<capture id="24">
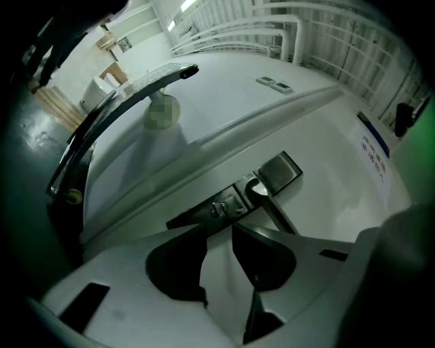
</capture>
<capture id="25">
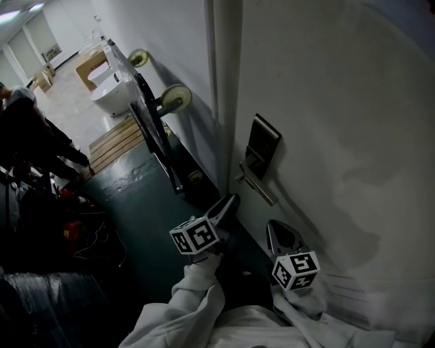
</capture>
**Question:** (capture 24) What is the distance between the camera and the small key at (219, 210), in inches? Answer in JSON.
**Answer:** {"answer_in": 8}

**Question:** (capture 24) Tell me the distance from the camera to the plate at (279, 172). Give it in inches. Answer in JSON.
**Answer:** {"answer_in": 8}

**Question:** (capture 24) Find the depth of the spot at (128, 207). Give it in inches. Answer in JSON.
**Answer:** {"answer_in": 10}

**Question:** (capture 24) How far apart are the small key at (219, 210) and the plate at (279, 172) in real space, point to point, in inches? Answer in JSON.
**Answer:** {"answer_in": 6}

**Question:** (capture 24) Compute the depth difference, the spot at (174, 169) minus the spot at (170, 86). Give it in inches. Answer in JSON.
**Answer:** {"answer_in": -14}

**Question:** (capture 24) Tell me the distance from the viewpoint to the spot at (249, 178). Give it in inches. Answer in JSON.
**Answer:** {"answer_in": 8}

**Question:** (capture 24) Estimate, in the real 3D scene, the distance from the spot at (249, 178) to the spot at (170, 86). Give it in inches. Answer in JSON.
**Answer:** {"answer_in": 37}

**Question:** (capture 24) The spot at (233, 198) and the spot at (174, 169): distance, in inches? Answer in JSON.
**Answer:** {"answer_in": 7}

